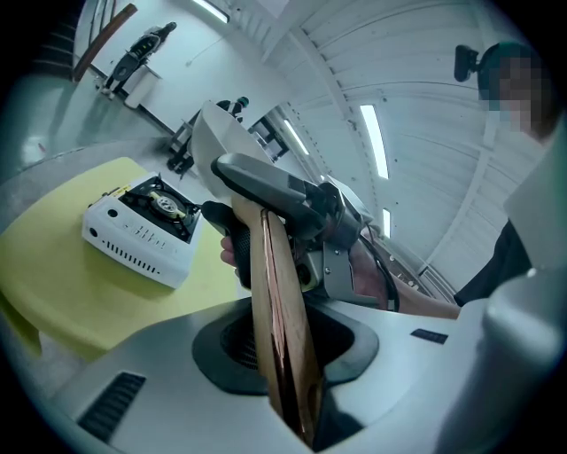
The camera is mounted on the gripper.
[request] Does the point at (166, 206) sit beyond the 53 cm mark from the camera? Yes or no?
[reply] No.
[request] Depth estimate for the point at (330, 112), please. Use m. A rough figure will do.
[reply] Looks like 2.06 m.
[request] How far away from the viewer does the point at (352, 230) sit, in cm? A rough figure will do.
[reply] Looks like 13 cm.
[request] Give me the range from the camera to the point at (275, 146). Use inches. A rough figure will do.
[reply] About 190 in from the camera.
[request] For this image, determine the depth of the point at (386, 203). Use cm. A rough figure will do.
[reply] 274 cm from the camera.
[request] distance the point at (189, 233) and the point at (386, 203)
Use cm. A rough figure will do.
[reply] That's roughly 371 cm.
